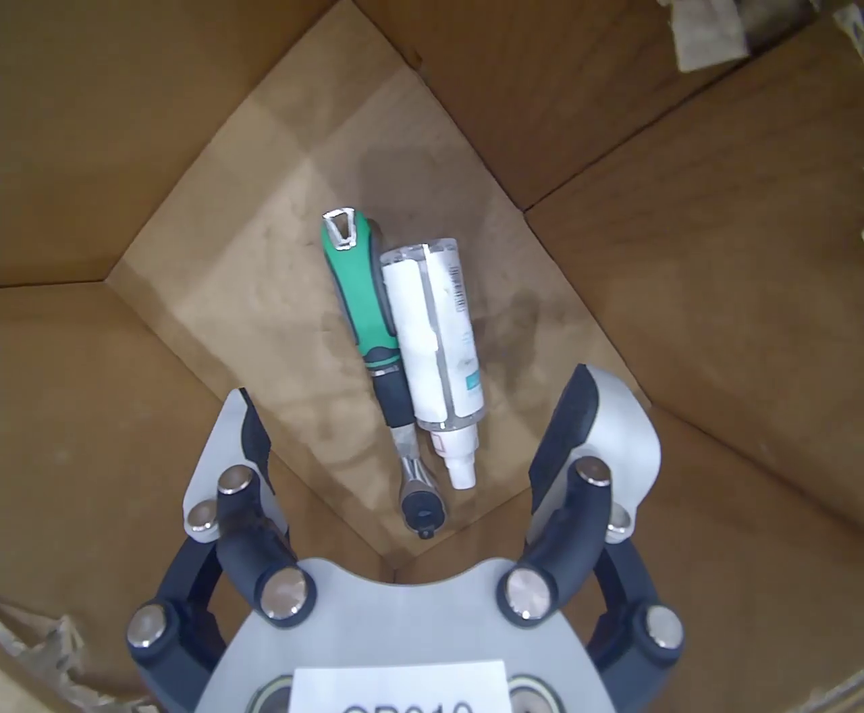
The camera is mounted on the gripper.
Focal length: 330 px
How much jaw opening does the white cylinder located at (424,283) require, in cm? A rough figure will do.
4 centimeters.

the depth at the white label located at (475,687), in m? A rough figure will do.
0.05 meters.

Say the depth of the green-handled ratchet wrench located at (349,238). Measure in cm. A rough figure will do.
17 centimeters.

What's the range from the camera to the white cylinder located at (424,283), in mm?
158 millimeters.

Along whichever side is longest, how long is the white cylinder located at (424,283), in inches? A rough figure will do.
5 inches.

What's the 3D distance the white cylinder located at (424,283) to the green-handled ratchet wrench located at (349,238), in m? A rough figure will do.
0.05 meters.

